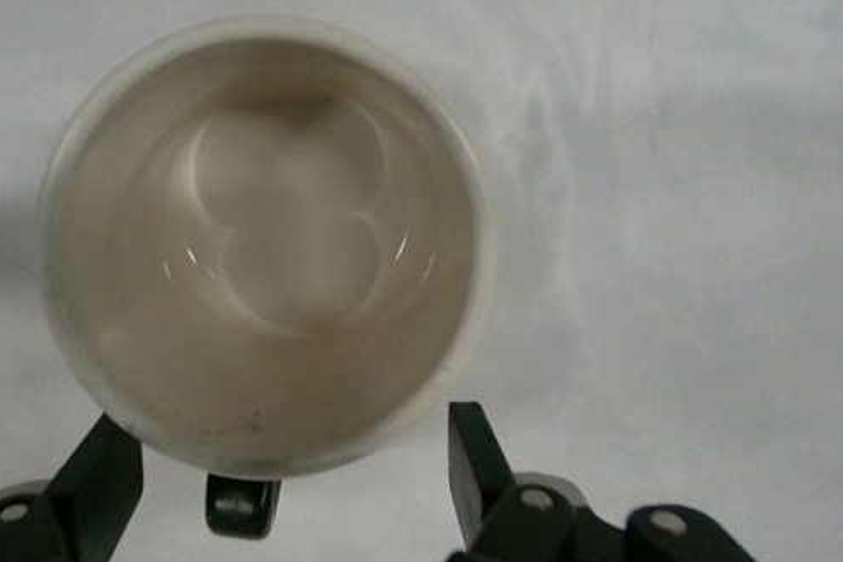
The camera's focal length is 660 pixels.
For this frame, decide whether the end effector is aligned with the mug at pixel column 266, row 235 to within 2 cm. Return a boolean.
False
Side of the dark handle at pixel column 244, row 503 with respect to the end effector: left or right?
left
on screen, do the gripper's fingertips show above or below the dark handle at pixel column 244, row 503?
Above
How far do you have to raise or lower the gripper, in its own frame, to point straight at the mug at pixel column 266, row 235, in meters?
up 0.042
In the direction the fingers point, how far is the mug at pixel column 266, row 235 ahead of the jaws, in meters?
0.035
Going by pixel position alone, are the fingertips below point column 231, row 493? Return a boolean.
False
